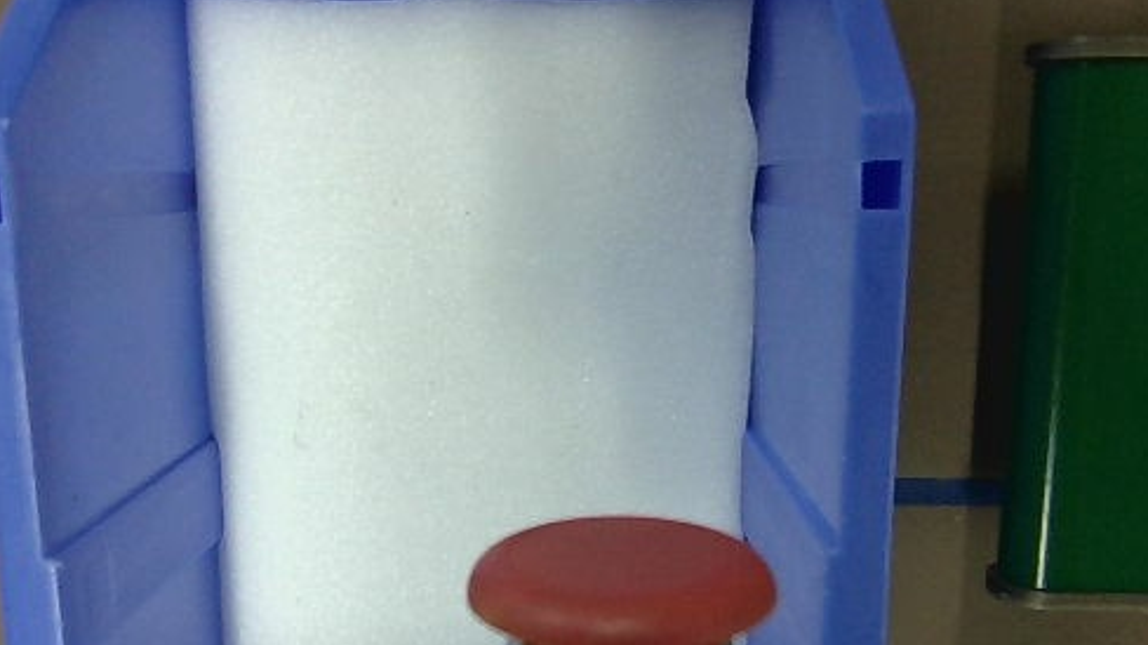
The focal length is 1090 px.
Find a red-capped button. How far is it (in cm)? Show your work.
Location: (636, 596)
Edge pixels: (469, 590), (772, 601)
Apparent span = √((772 - 469)² + (601 - 590)²) = 303 px
Real span ≈ 4.1 cm
Depth = focal length · real span / apparent span = 1090 · 4.1 / 303 = 14.7 cm
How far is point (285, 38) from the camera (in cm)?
32.8
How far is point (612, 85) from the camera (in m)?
0.330
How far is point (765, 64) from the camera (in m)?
0.319
